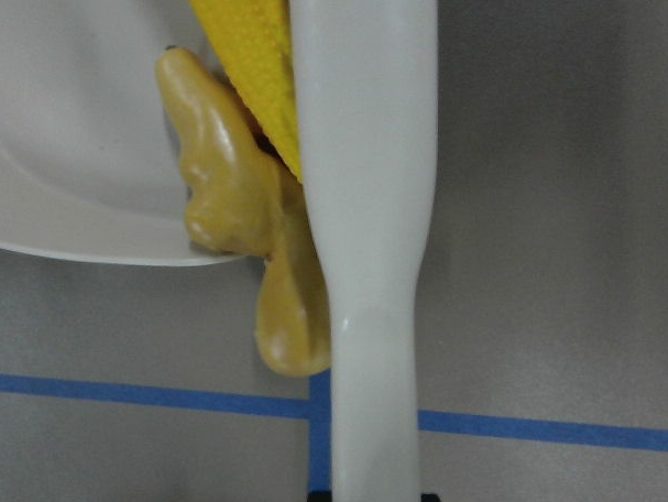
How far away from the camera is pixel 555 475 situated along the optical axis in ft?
0.74

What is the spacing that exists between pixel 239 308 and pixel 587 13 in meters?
0.18

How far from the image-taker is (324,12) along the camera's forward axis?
115 mm

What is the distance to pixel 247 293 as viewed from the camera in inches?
9.05

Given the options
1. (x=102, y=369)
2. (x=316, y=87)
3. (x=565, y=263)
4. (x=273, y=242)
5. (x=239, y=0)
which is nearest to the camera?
(x=316, y=87)

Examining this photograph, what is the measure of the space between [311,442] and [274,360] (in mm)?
78

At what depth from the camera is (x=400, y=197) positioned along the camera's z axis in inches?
4.68

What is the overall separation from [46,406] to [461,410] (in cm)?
20.8

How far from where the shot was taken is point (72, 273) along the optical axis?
0.24 meters

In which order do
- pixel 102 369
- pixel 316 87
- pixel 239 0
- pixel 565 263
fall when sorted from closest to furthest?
pixel 316 87, pixel 239 0, pixel 565 263, pixel 102 369

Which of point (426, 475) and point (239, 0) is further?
point (426, 475)

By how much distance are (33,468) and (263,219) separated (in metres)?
0.21

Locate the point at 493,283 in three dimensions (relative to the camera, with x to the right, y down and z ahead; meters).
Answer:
(0.066, 0.013, 0.212)

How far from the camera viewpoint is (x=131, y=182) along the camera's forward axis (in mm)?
225

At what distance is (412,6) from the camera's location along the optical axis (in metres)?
0.12

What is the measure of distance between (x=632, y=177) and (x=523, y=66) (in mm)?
60

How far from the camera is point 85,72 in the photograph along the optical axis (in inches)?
8.59

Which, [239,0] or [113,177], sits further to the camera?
[113,177]

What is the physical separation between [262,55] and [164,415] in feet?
0.60

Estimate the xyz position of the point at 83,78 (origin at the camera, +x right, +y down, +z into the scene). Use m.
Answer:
(-0.109, -0.075, 0.219)

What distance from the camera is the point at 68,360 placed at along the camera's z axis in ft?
0.83

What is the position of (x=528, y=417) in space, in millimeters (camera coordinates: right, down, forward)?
(85, 73, 223)

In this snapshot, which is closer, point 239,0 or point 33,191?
point 239,0
